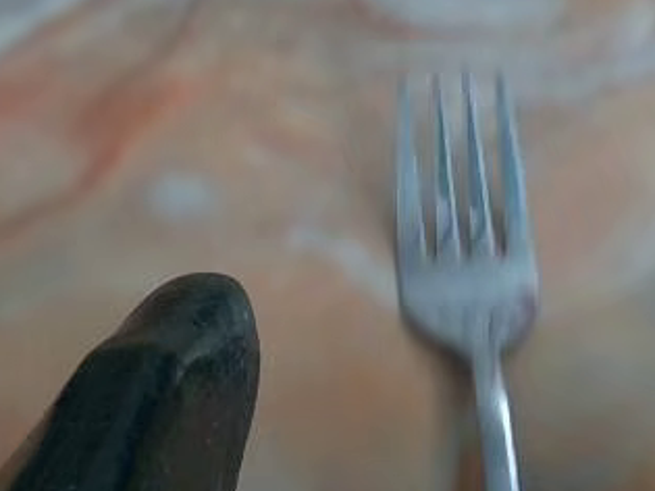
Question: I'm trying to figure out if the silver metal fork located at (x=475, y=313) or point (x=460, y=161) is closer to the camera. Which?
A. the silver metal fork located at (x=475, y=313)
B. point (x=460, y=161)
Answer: A

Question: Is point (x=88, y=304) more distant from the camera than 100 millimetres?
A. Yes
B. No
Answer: A

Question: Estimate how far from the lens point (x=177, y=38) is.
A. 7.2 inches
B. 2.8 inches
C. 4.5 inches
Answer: A

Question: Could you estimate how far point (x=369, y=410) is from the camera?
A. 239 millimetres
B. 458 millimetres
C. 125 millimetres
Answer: C

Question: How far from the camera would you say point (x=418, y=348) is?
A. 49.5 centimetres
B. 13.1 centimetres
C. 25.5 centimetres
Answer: B

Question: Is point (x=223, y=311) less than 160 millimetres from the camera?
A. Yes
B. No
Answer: A

